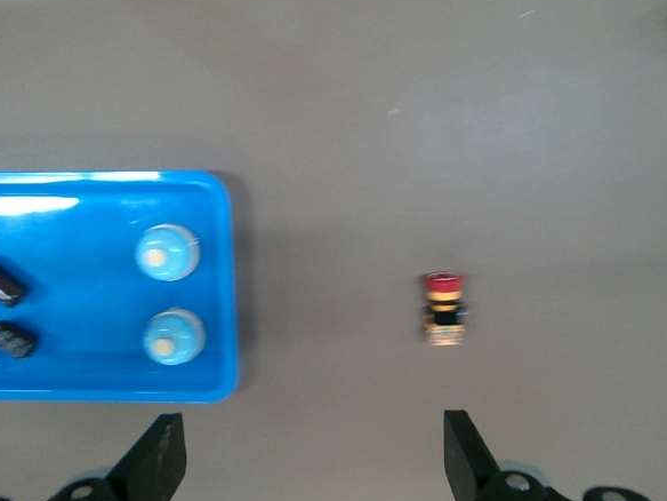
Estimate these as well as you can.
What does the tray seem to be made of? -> It seems to be made of shiny plastic.
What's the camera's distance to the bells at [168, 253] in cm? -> 47.3cm from the camera.
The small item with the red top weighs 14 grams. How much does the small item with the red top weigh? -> 14 grams
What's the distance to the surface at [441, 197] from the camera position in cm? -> That's 48.7cm.
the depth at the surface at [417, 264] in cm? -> 50.0cm.
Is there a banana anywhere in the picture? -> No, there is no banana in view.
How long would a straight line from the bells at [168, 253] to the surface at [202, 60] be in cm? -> Best guess: 21.0cm.
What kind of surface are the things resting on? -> A plain, smooth grey surface
